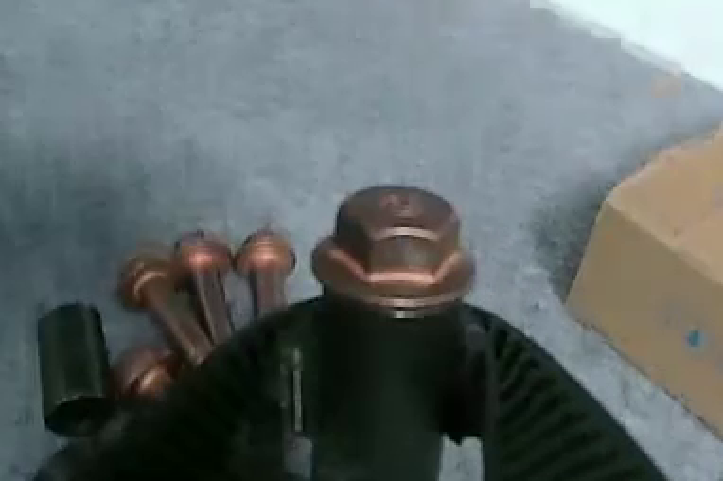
Out of the copper bolt and the spare sleeve located at (74, 368), closest to the camera is the copper bolt.
The camera depth at the black sleeve located at (375, 432) is 10.6 centimetres.
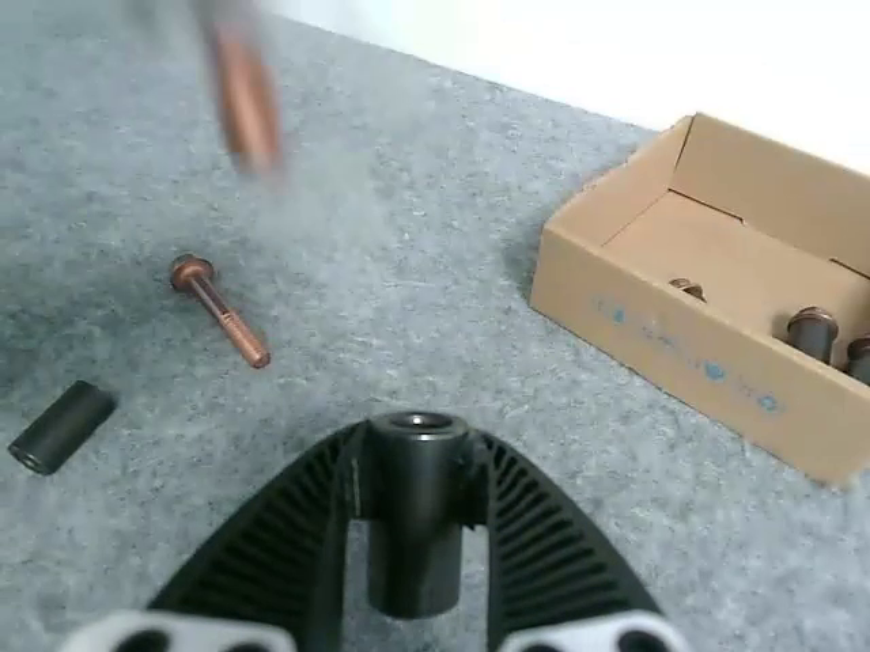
The camera depth at the loose black sleeve is 23.3 centimetres.
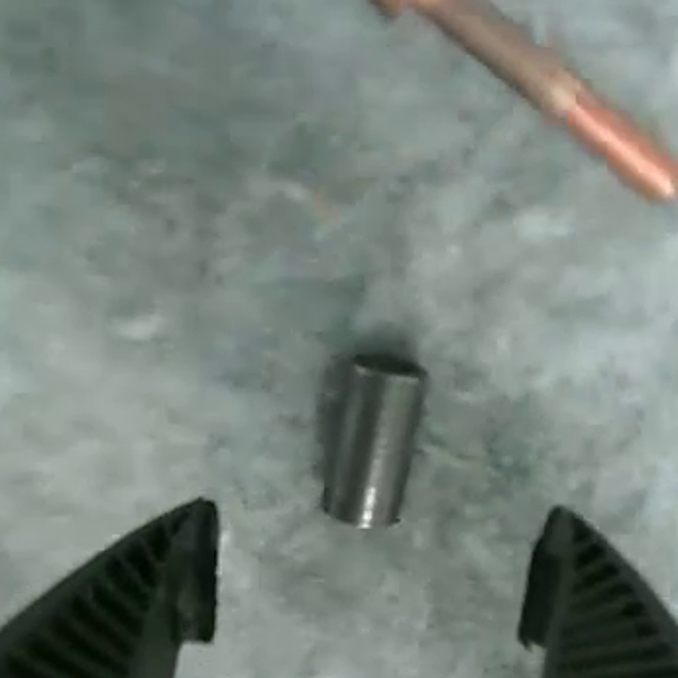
The camera depth at the sleeve is 17.6 centimetres.
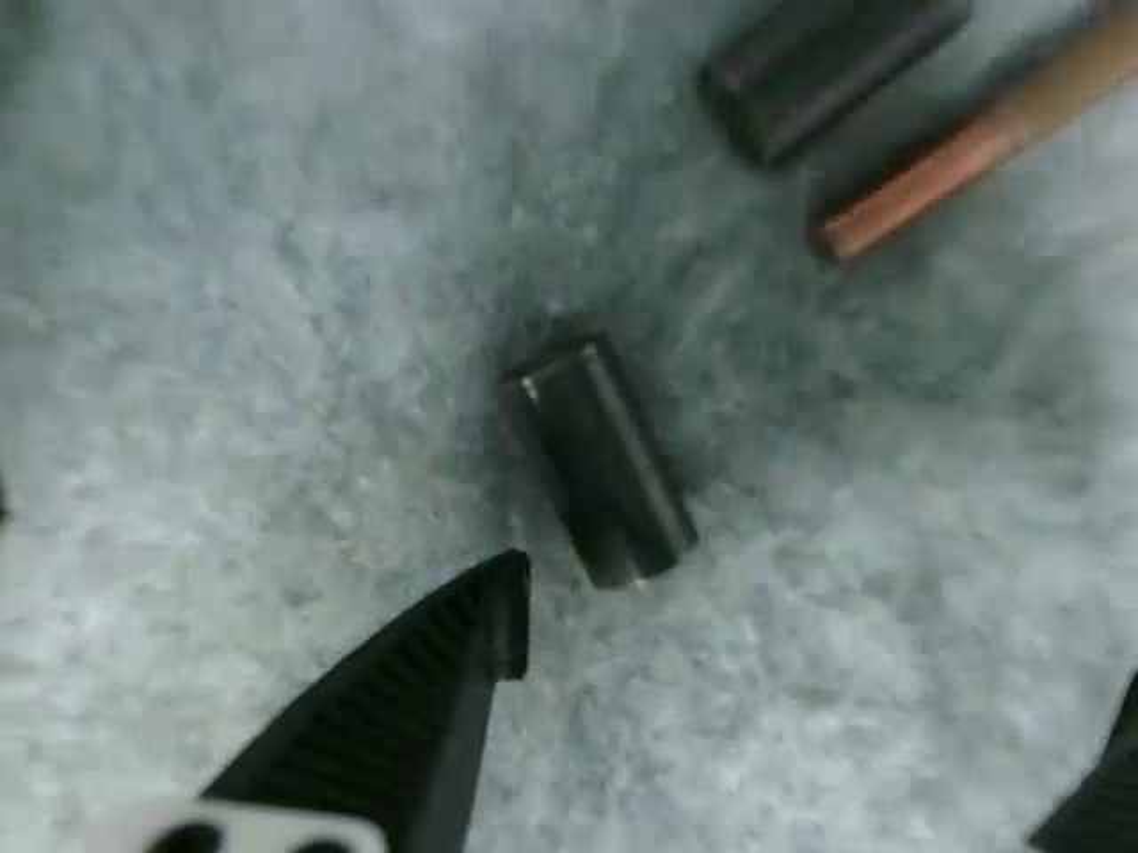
The camera depth at the short black sleeve is 11.3 centimetres.
